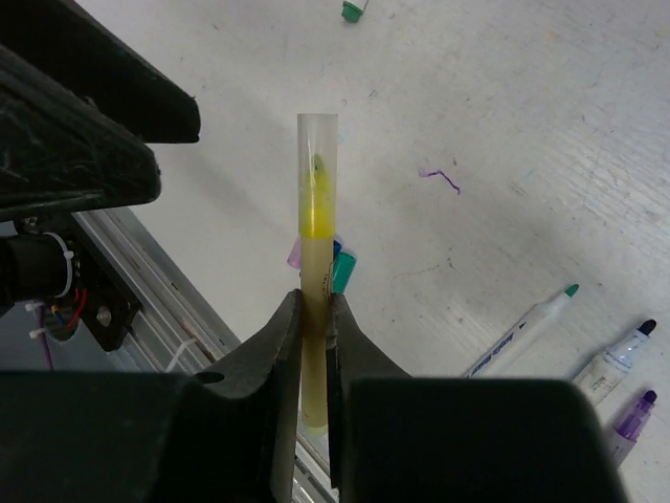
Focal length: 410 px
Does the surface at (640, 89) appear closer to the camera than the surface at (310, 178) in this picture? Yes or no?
no
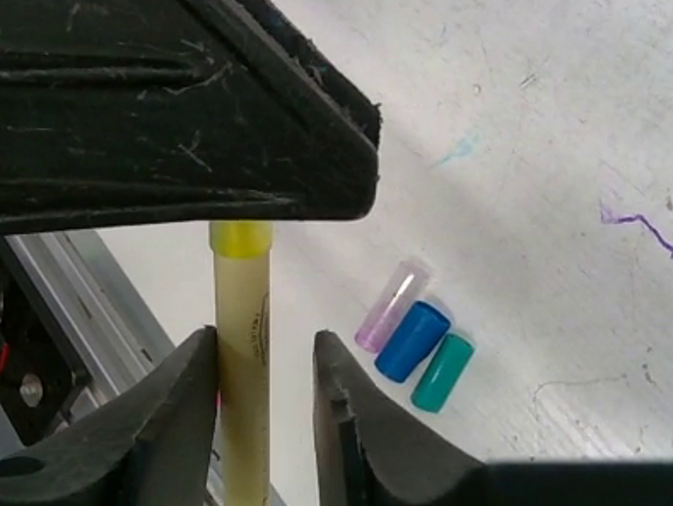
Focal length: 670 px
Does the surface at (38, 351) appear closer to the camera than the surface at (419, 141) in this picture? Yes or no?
no
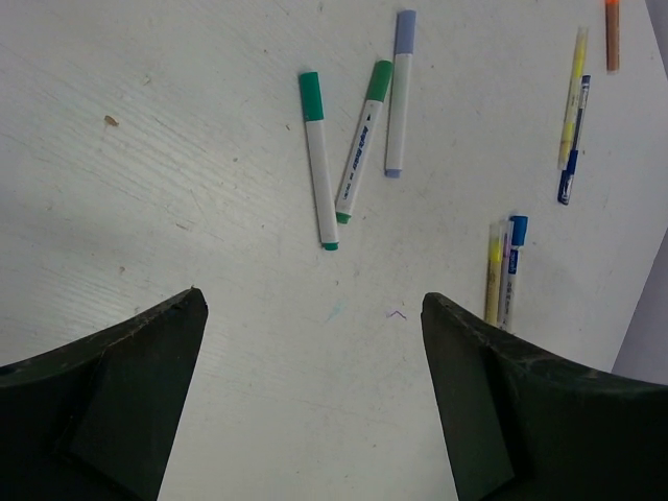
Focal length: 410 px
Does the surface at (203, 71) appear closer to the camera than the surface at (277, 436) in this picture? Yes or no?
yes
